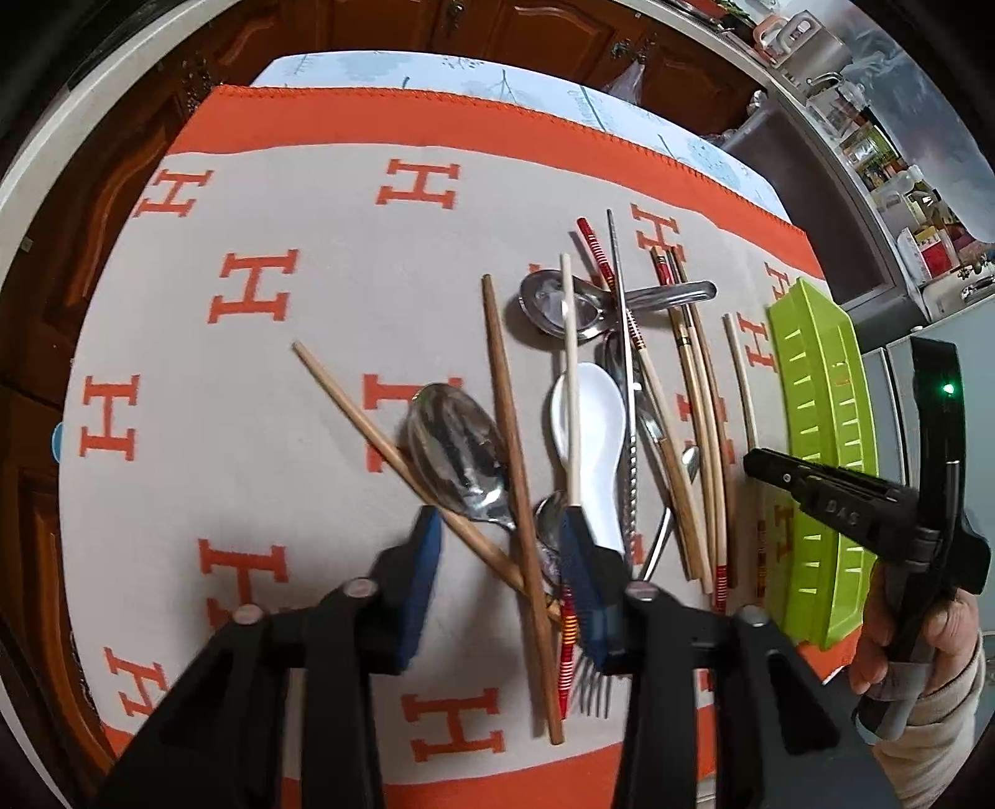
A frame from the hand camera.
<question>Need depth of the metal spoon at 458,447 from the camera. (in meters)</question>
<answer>0.151 meters.</answer>
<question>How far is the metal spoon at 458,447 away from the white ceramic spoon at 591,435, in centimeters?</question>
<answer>6.8 centimeters.</answer>
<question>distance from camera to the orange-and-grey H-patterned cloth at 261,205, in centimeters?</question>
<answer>16.9 centimeters.</answer>
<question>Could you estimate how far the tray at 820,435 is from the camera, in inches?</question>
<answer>8.3 inches.</answer>
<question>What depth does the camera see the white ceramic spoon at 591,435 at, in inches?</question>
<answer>7.2 inches.</answer>
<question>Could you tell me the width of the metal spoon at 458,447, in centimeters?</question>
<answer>3.8 centimeters.</answer>
